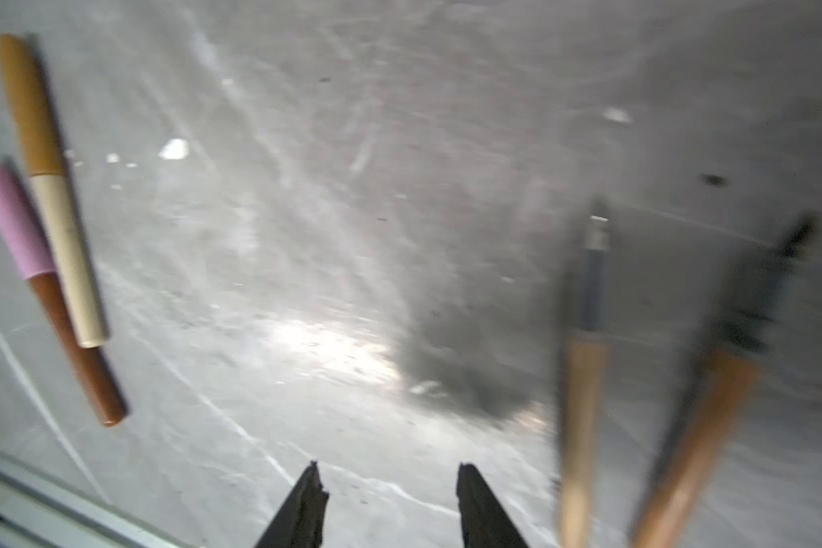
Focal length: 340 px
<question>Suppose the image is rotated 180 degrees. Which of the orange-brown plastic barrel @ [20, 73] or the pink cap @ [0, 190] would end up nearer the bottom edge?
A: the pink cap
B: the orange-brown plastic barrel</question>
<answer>B: the orange-brown plastic barrel</answer>
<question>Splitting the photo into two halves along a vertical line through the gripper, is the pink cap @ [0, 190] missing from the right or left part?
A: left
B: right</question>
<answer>B: right</answer>
